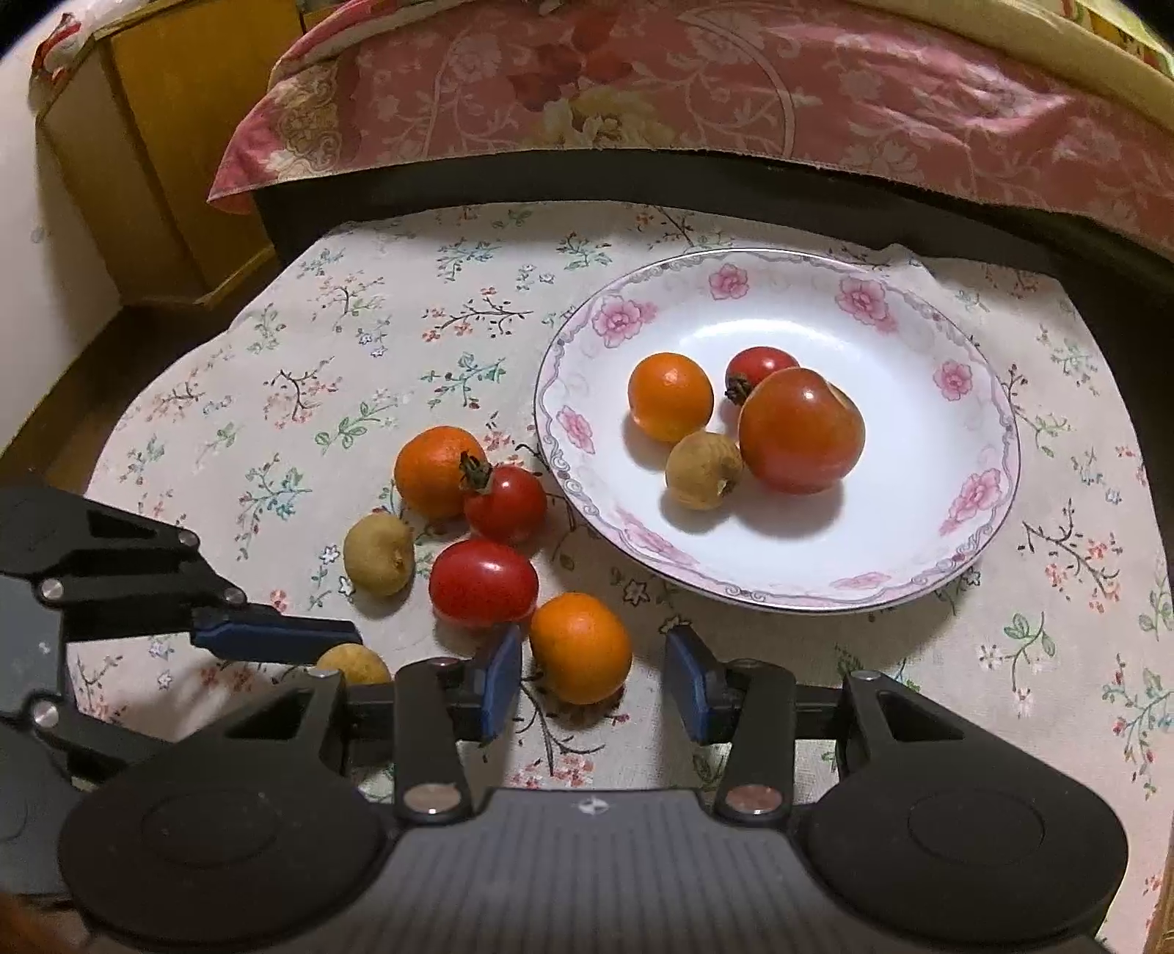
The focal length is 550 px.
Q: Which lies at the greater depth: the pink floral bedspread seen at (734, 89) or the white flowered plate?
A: the pink floral bedspread
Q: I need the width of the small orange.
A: 2.7 cm
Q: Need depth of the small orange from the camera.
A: 14.1 cm
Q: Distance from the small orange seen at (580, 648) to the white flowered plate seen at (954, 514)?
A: 13.1 cm
